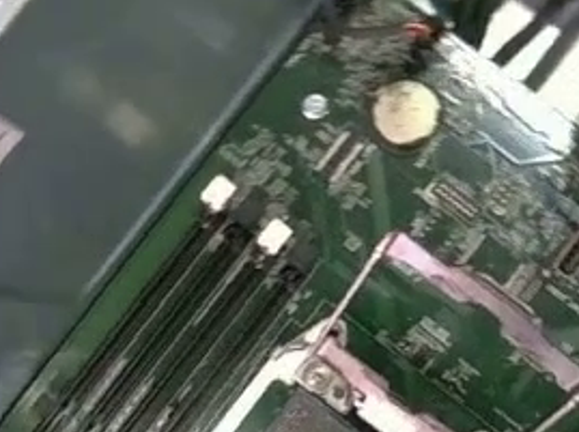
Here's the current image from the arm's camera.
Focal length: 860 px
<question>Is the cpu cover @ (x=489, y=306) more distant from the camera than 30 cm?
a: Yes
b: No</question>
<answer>b: No</answer>
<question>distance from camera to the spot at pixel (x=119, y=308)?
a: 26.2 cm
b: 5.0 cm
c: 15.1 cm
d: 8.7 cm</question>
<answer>a: 26.2 cm</answer>
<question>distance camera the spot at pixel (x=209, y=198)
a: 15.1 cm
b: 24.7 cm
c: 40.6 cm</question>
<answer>b: 24.7 cm</answer>
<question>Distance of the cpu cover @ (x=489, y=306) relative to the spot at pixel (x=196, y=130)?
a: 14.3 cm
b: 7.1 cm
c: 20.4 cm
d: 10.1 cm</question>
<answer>d: 10.1 cm</answer>
